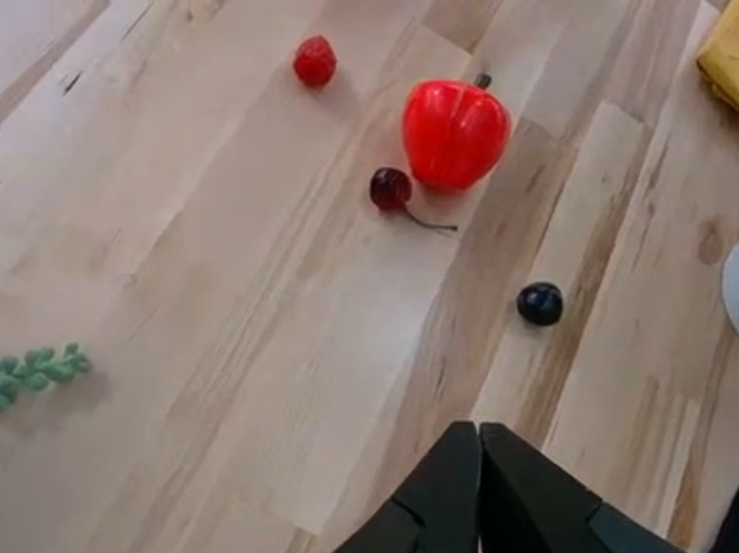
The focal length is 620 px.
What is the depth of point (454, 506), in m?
0.07
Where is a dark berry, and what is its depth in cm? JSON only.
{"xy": [542, 303], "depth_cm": 33.4}
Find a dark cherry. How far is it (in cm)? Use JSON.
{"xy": [388, 187], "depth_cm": 32.4}
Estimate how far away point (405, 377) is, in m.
0.32
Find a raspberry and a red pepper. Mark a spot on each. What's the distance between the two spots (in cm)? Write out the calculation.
Raspberry: pixel (312, 61), depth ~ 32.9 cm
Red pepper: pixel (456, 130), depth ~ 31.2 cm
Gap in the image plane ~ 8.8 cm
Depth gap = 32.9 - 31.2 = 1.7 cm
Straight-line distance = sqrt(gap in the image plane**2 + depth gap**2) = sqrt(8.8**2 + 1.7**2) = 9.0 cm
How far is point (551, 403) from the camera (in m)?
0.34
